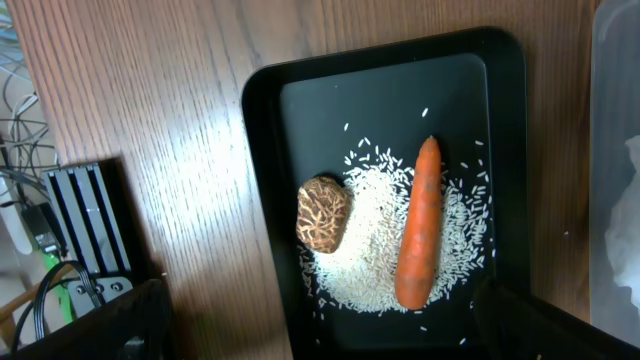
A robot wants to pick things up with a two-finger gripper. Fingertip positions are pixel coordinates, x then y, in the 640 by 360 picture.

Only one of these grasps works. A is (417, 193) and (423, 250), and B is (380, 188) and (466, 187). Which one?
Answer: B

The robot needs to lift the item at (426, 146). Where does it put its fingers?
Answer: [[390, 217], [450, 227]]

